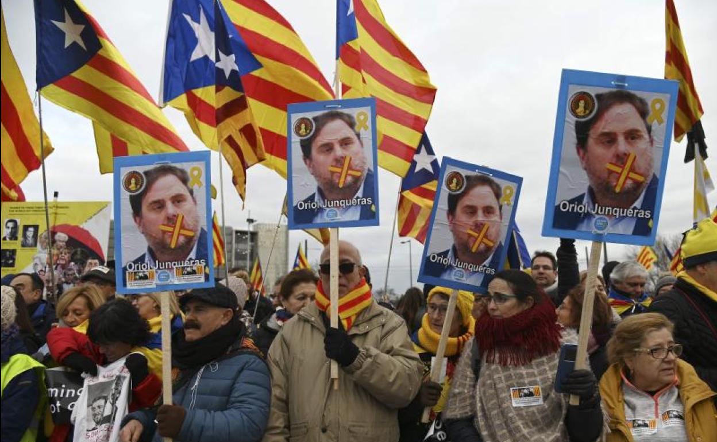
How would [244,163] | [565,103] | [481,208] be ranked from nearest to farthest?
[565,103], [481,208], [244,163]

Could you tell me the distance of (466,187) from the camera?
4562mm

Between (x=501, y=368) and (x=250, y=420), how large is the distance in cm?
149

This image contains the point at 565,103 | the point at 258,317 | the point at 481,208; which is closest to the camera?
the point at 565,103

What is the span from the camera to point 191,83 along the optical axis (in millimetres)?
6547

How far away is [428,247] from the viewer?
15.0 feet

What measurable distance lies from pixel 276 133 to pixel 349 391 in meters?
3.73

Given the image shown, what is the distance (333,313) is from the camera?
3900mm

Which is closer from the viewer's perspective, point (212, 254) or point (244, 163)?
point (212, 254)

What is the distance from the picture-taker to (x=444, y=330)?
428cm

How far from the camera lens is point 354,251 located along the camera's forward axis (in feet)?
14.5

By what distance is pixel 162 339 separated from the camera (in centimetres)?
372

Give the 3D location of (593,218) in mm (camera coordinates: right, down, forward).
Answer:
(1367, -12, 3768)

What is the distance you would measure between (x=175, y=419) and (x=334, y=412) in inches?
36.1

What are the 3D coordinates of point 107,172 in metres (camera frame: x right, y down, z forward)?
(-2.75, -0.53, 7.07)

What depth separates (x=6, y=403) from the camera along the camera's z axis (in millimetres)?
3785

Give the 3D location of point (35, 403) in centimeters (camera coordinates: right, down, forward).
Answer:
(-196, 110, 391)

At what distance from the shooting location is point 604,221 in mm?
3768

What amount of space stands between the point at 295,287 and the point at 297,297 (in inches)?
3.7

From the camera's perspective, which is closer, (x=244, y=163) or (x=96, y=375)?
(x=96, y=375)

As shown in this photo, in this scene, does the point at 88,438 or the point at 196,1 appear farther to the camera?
the point at 196,1

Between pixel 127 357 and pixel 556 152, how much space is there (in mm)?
2930

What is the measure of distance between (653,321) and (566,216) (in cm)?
80
